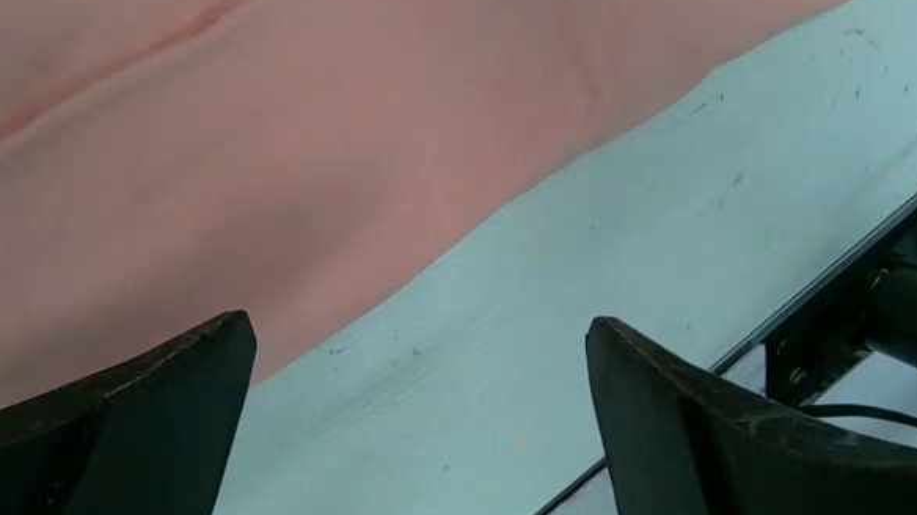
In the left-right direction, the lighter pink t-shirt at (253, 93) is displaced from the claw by 50 mm to the left.
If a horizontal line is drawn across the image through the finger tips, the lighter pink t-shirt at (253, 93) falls above it.
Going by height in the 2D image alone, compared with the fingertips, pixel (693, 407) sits lower.
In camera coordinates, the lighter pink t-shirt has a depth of 181 mm.
